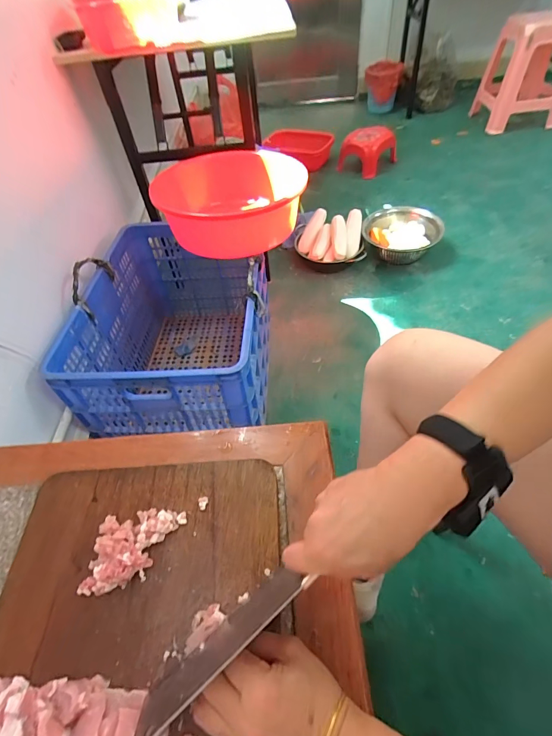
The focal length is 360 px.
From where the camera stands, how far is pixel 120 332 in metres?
1.047

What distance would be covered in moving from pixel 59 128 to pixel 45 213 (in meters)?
0.305

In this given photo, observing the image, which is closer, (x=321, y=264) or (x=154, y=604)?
(x=154, y=604)

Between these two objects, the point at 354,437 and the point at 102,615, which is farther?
the point at 354,437

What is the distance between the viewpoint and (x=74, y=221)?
4.248 ft

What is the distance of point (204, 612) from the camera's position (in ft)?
1.182

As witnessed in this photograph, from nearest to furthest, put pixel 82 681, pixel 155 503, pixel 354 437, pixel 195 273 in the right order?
pixel 82 681
pixel 155 503
pixel 354 437
pixel 195 273

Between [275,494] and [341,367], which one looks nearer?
[275,494]

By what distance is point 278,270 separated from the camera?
151.0 cm

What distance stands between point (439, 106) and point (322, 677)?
2.750 meters

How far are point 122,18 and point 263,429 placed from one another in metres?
0.982

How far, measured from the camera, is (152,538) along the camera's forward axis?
0.402 m

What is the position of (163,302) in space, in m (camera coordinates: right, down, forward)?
(-0.401, -0.233, 1.306)

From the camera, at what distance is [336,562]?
28.1 centimetres

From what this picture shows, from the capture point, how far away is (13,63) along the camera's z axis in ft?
2.920

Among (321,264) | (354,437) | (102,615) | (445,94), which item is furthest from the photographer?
(445,94)

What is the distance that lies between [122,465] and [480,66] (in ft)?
8.985

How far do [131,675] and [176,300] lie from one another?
112.6 cm

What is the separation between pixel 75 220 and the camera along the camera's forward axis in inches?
50.92

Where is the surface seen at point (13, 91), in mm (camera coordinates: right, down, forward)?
(-682, -718, 948)

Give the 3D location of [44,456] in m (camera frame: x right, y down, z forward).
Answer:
(-0.330, 0.127, 0.522)

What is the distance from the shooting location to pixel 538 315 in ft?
3.987

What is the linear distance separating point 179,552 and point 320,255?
122.4 cm
